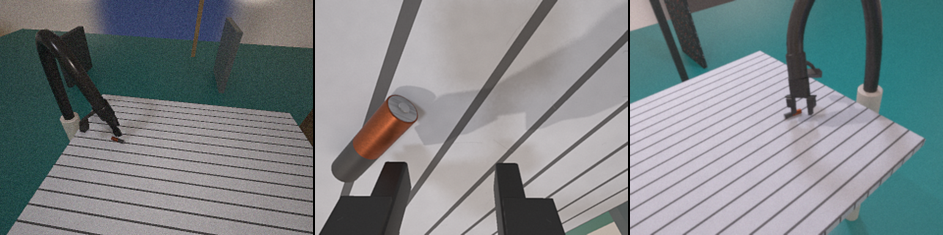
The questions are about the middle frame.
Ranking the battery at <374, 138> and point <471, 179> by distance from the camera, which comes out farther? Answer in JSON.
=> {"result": "point <471, 179>"}
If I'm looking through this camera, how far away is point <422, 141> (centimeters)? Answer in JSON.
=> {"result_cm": 16.0}
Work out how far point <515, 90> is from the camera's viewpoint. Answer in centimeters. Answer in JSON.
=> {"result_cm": 14.0}
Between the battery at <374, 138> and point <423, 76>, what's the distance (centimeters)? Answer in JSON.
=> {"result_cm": 4.0}
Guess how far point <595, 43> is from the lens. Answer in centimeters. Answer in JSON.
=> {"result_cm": 12.6}
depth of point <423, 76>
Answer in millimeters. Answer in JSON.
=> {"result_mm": 121}
